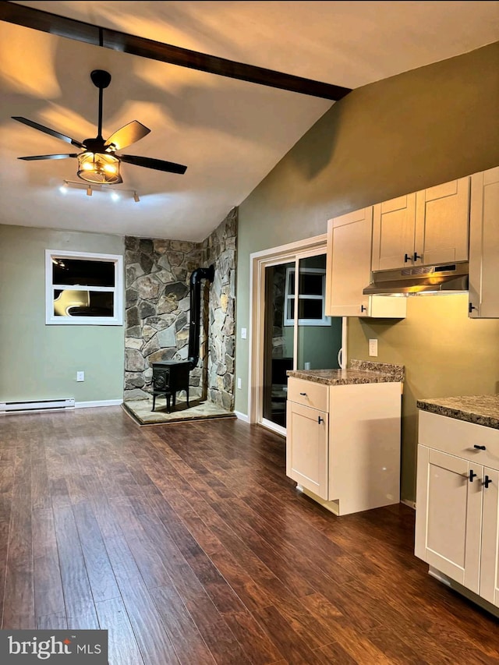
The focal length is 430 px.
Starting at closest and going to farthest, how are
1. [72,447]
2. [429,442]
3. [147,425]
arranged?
1. [429,442]
2. [72,447]
3. [147,425]

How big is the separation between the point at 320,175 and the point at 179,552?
10.8 feet

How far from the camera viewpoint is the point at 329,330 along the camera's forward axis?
4012 mm

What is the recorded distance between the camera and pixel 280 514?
2.86 meters

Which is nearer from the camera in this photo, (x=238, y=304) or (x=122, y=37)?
(x=122, y=37)

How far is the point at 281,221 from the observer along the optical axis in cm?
466

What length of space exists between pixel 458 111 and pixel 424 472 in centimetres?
214

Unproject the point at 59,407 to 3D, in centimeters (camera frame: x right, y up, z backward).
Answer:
(-259, -102, -593)

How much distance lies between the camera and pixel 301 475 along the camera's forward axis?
3115mm

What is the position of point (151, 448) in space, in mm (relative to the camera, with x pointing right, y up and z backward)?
(-958, -1138, -4258)

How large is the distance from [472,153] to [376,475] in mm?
2143

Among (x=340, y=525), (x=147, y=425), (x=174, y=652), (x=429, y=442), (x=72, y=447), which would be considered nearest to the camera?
(x=174, y=652)

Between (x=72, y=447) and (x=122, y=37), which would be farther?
(x=72, y=447)

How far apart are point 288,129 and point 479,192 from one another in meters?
2.47

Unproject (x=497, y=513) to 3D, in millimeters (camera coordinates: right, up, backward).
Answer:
(1013, -738, -1773)

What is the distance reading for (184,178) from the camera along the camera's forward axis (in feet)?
15.9

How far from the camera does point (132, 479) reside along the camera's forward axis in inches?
136

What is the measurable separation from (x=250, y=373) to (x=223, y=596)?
3.38 m

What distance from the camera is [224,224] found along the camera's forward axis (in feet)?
19.6

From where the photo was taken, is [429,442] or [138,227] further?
[138,227]

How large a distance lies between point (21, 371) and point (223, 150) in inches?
152

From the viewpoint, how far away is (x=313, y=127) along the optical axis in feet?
13.4

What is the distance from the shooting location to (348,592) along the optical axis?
206 centimetres
